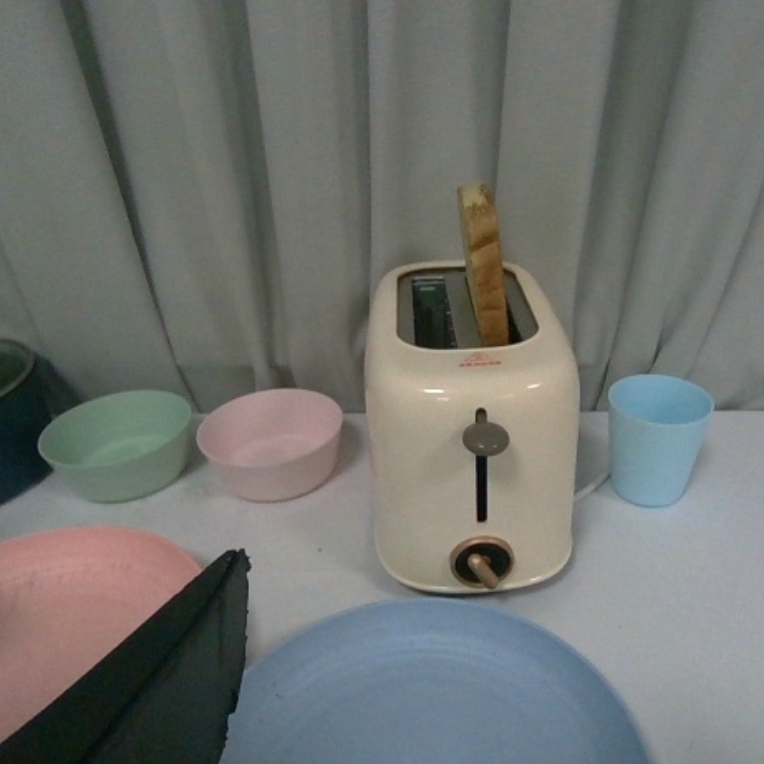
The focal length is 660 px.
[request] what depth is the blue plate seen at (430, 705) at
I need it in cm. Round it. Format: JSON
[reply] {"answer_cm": 36}
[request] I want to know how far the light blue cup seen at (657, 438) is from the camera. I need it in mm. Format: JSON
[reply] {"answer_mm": 467}
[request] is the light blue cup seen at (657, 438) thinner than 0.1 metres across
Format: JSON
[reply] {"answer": true}
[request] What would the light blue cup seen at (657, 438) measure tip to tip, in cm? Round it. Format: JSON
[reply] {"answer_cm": 10}
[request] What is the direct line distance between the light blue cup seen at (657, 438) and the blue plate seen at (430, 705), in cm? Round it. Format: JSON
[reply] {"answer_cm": 24}
